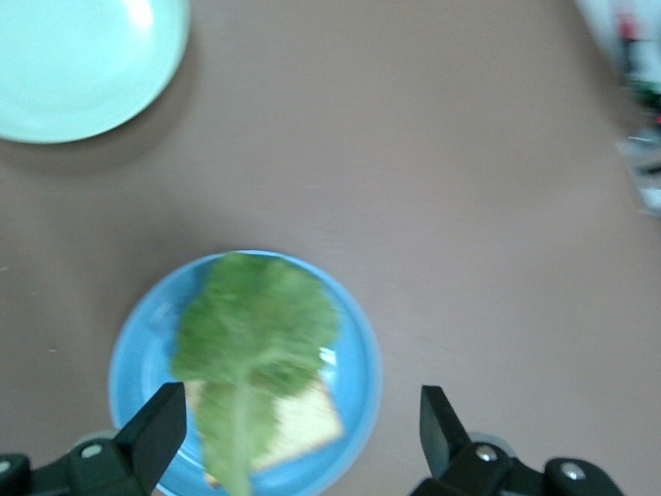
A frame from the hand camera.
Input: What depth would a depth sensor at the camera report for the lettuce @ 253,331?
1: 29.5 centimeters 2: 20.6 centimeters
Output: 1
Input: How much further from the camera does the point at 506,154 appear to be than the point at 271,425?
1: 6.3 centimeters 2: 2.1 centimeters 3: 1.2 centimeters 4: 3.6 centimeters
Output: 1
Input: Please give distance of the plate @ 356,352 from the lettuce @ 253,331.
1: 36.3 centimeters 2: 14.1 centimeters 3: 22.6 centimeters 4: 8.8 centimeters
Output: 4
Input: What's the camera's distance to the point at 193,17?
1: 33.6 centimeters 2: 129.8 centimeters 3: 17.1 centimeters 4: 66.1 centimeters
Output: 1
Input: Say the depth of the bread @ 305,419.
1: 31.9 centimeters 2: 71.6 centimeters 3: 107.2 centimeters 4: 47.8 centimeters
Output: 1
